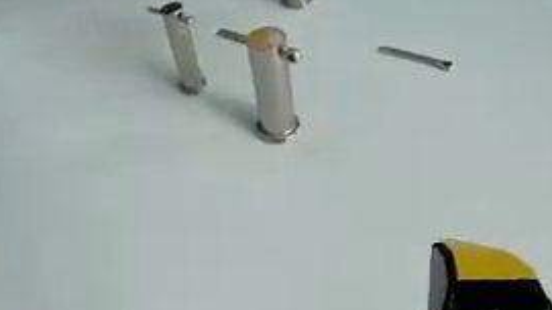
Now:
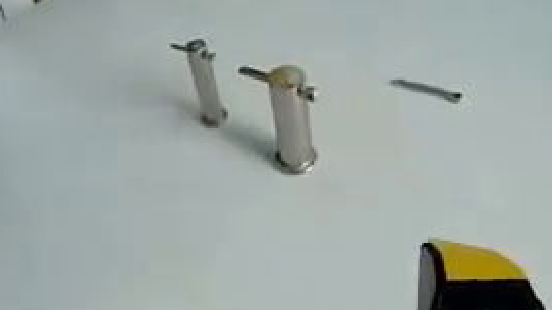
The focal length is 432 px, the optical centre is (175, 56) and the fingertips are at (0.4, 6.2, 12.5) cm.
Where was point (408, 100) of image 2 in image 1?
[396, 67]
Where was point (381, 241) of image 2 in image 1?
[368, 214]
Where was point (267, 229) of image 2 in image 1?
[249, 200]
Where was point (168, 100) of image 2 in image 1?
[146, 66]
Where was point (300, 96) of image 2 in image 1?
[281, 58]
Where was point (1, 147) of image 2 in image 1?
out of view
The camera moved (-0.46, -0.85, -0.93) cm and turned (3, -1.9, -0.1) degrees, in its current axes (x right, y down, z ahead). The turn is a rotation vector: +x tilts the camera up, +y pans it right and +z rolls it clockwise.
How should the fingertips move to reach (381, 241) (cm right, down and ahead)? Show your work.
Match in image 1: (368, 214)
Lens distortion: too large to triangulate
Depth by eye ≈ 18.6 cm
Right of the camera ≈ 10.4 cm
Down from the camera ≈ 9.4 cm
Offset = (right, down, depth) − fingertips = (10.4, 9.4, 18.6) − (0.4, 6.2, 12.5) = (10.0, 3.2, 6.1) cm
Would the fingertips close on that exact spot? no
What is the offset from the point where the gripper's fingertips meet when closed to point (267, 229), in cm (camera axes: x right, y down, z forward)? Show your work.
Match in image 1: (249, 200)
Lens distortion: too large to triangulate
Depth by eye ≈ 21.4 cm
Right of the camera ≈ 4.9 cm
Down from the camera ≈ 9.3 cm
Offset = (right, down, depth) − fingertips = (4.9, 9.3, 21.4) − (0.4, 6.2, 12.5) = (4.5, 3.1, 8.9) cm
Would the fingertips close on that exact spot? no
